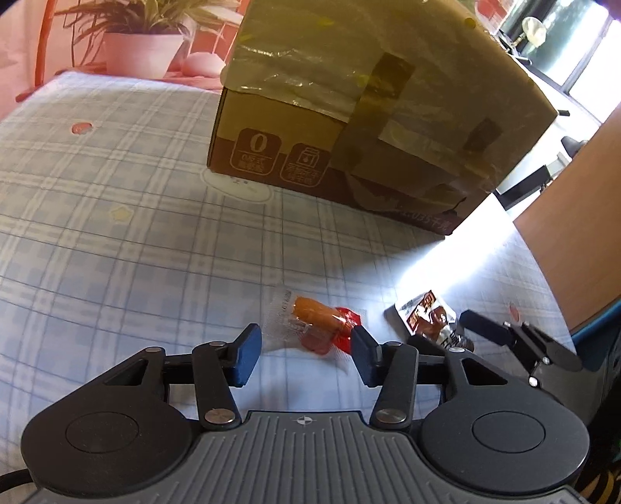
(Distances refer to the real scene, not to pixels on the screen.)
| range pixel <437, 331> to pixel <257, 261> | 15.9 centimeters. |
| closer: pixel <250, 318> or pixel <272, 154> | Pixel <250, 318>. |
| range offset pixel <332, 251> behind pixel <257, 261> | 3.5 centimeters. |
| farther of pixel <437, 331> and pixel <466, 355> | Pixel <437, 331>. |
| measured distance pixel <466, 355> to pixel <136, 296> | 17.3 centimeters. |
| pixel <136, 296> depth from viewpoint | 15.5 centimeters. |
